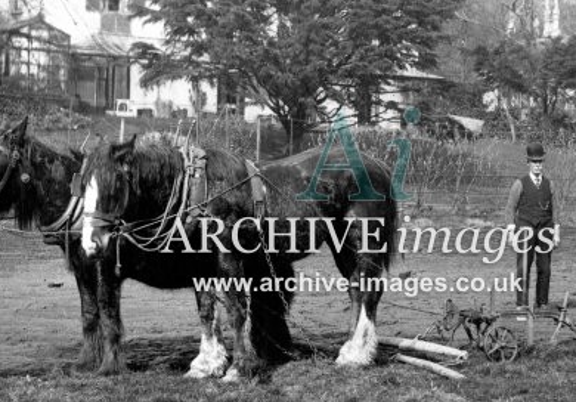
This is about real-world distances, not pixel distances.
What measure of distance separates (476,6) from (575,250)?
613 inches

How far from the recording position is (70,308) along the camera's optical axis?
12536 millimetres

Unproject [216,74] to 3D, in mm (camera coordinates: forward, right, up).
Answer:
(24648, -1594, 2821)

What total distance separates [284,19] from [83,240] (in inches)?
625

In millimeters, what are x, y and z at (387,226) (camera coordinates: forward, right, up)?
(9899, 903, -234)

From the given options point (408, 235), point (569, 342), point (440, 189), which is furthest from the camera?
point (440, 189)

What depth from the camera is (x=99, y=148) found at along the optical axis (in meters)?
8.35

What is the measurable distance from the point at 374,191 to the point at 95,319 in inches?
105

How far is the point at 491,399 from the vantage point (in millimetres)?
8031

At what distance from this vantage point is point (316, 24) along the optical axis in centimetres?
2278

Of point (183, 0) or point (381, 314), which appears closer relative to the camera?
point (381, 314)

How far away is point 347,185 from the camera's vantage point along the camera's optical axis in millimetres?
9620

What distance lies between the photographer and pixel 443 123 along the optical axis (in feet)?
93.1

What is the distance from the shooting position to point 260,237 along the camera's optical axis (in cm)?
904

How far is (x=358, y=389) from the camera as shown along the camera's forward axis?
829 centimetres

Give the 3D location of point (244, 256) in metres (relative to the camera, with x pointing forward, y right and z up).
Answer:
(8.97, -0.35, -0.45)

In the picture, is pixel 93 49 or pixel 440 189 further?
pixel 93 49

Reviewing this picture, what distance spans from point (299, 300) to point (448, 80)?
17.7 metres

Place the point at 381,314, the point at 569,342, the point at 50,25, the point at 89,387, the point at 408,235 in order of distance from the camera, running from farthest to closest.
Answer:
the point at 50,25 > the point at 408,235 > the point at 381,314 > the point at 569,342 > the point at 89,387

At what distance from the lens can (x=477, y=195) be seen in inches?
1018

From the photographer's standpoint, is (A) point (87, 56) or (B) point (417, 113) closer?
(B) point (417, 113)

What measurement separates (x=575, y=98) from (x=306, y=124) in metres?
14.3

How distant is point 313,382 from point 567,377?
206 centimetres
